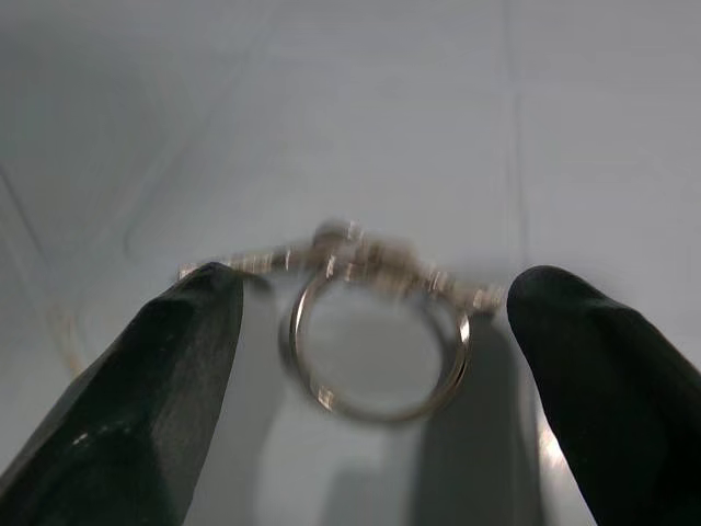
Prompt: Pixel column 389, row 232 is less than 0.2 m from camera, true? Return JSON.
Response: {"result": true}

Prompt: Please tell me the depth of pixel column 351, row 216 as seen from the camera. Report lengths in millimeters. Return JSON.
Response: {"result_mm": 124}

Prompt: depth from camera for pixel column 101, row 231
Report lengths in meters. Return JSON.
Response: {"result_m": 0.122}

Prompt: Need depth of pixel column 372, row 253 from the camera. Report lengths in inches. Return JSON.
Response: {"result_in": 4.5}

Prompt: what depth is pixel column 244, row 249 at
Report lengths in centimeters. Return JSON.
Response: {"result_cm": 11.6}

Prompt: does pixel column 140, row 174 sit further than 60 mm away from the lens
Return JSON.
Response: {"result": true}

